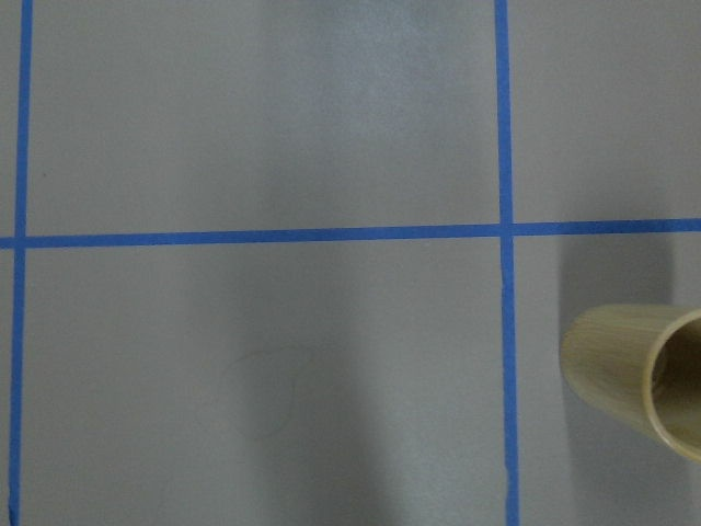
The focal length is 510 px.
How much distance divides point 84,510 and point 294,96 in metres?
0.376

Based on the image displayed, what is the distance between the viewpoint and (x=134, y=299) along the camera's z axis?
0.414 m

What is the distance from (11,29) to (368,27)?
307 mm

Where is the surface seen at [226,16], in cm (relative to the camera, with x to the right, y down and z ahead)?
(-10.4, -20.3, 41.9)

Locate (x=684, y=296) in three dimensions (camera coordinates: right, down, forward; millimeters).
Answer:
(252, 27, 383)

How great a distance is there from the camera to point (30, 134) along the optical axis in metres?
0.427

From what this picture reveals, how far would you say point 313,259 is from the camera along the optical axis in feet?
1.329

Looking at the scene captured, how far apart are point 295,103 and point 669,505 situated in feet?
1.389

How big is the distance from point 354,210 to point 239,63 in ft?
0.510

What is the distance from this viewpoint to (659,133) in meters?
0.390

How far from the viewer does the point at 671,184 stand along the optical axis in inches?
15.27

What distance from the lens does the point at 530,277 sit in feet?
1.287

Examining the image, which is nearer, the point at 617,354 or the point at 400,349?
the point at 617,354

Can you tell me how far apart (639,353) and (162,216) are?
355 millimetres

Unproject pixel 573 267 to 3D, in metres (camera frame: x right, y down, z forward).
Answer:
(0.171, 0.005, 0.390)

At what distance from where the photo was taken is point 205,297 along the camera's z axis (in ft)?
1.345

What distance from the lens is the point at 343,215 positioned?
1.328 feet

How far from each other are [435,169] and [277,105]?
0.138 m

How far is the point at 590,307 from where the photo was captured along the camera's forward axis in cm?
38.8

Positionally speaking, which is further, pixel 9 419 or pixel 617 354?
pixel 9 419
